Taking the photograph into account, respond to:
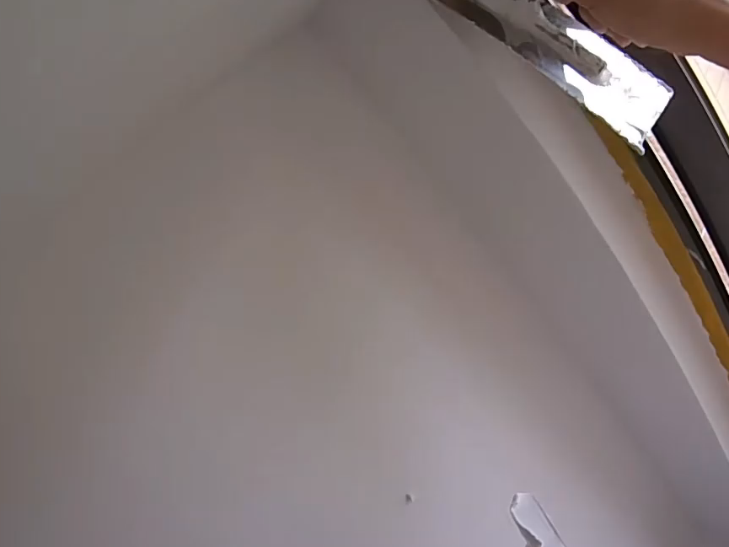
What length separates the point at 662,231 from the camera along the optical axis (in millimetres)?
431

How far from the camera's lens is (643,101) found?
304 mm

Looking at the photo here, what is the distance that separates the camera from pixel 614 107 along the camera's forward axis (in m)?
0.297

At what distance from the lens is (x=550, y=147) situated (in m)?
0.400

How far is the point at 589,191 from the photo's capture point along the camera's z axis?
0.411 meters

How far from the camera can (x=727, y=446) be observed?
504 mm
